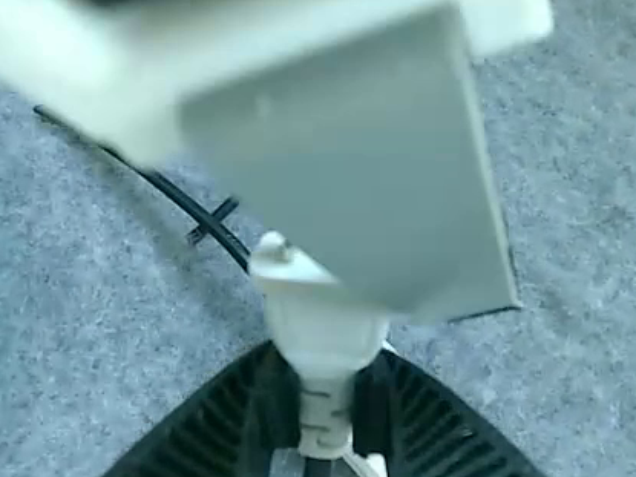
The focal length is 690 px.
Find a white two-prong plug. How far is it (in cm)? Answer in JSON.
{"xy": [318, 327], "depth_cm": 11.2}
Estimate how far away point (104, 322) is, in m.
0.216
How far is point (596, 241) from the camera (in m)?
0.232
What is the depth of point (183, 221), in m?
0.231
